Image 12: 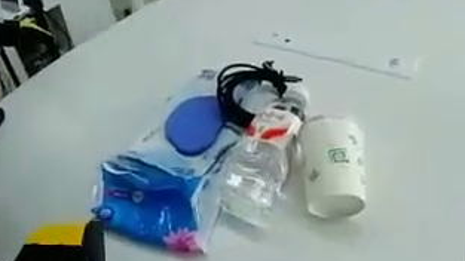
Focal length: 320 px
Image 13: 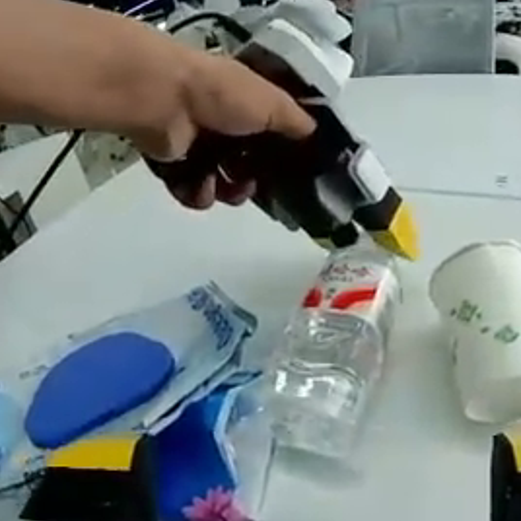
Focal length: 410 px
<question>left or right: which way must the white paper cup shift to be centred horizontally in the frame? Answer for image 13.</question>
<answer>Left.</answer>
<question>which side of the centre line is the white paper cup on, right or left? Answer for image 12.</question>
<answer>Right.</answer>
